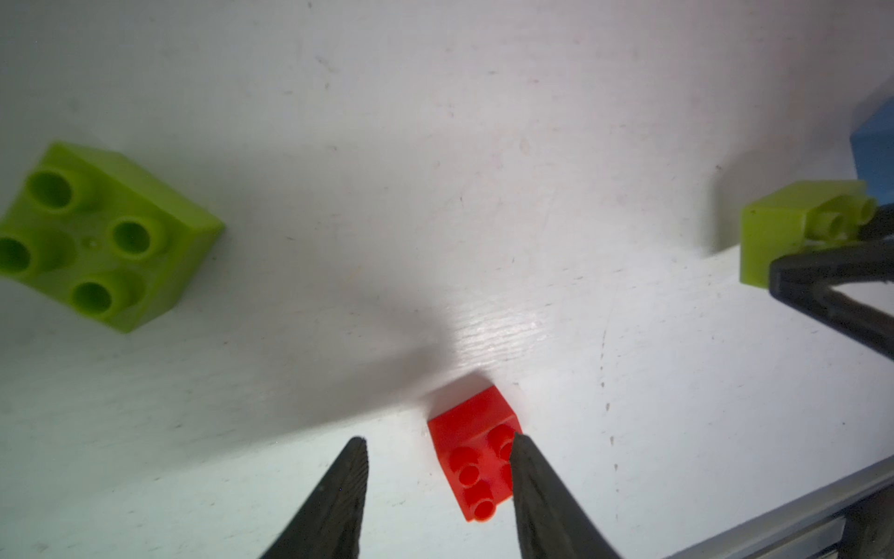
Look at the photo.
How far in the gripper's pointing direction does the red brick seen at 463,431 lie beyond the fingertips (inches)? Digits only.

0.7

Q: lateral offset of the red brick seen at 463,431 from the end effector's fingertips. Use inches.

right 0.3

